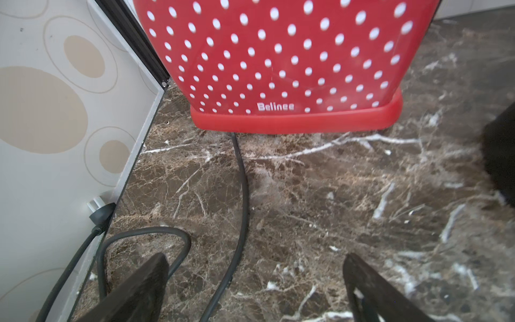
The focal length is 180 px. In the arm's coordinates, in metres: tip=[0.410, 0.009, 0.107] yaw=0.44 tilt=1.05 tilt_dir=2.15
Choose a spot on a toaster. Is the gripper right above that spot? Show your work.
Toaster: at (278, 55)
Where the gripper would land: (279, 272)
Error right in the image ~ 0.024 m
Error up in the image ~ 0.150 m
Image right, in the arm's axes = (cos(yaw), sin(yaw)) = (cos(0.44), sin(0.44)) = (0.905, 0.426)
Image up, in the arm's axes = (-sin(yaw), cos(yaw)) = (-0.426, 0.905)
Move = error right * image right + error up * image up = 0.024 * (0.905, 0.426) + 0.150 * (-0.426, 0.905) = (-0.042, 0.146) m
New position = tip + move = (0.410, 0.009) + (-0.042, 0.146) = (0.368, 0.155) m
Length of the move = sqrt((-0.042)**2 + 0.146**2) = 0.152 m
Lined up (within 0.02 m)? 0.152 >= 0.02, so no
